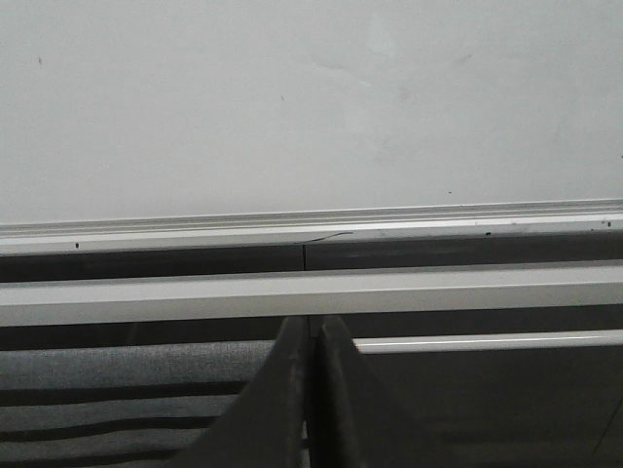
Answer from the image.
the whiteboard near (312, 97) camera distance	22.4 cm
pixel (129, 387) → pixel (88, 367) length	3.2 cm
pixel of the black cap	not visible
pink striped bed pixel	not in view
